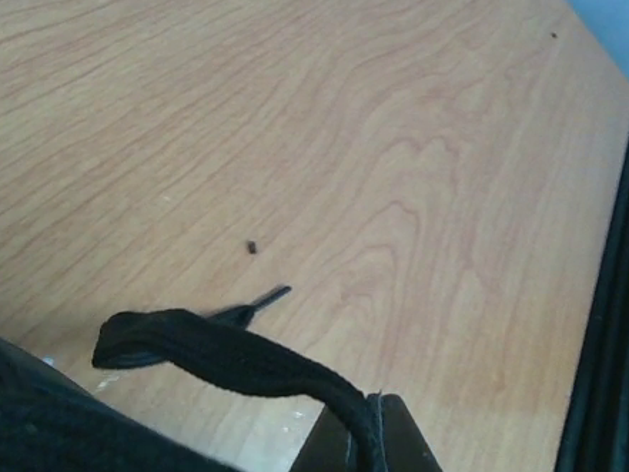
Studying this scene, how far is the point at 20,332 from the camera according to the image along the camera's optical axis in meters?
0.169

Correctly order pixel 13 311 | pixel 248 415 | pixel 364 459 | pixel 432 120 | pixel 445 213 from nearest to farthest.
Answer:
1. pixel 364 459
2. pixel 13 311
3. pixel 248 415
4. pixel 445 213
5. pixel 432 120

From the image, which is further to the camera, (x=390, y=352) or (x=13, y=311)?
(x=390, y=352)

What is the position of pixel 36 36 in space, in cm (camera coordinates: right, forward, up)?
(-9.8, 20.5, 7.1)

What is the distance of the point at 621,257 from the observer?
1.259 feet

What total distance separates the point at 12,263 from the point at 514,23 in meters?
0.383

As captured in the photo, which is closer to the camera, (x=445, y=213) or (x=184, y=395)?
(x=184, y=395)

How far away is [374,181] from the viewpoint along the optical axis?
0.271 meters

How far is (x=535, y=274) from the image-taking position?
0.317 meters

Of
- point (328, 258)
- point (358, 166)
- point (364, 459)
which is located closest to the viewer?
point (364, 459)

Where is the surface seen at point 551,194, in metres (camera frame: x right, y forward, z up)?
(0.157, 0.358, 0.027)

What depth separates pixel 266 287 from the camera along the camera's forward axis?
8.59 inches

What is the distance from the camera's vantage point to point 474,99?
34.6 cm

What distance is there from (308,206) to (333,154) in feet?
0.110

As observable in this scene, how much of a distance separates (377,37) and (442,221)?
0.112m

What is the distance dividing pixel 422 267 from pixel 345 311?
55 mm

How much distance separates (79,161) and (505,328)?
214mm

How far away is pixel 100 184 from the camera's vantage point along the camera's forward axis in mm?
198

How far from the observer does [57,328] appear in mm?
175

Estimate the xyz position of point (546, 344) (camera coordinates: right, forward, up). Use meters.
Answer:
(0.129, 0.300, -0.060)

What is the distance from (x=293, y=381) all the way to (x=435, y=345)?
0.572 feet

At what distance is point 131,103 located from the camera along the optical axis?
0.706ft

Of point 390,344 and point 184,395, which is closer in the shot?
point 184,395
